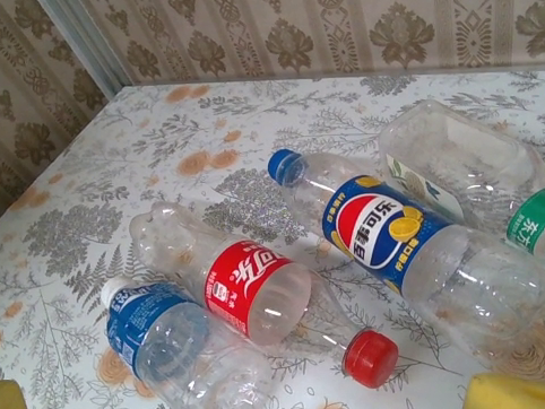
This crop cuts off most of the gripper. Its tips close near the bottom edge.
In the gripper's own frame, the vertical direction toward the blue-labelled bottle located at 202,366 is down.
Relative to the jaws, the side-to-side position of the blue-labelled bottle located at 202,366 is 0.023 metres to the left.
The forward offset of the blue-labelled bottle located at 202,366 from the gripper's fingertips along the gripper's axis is 0.146 metres.
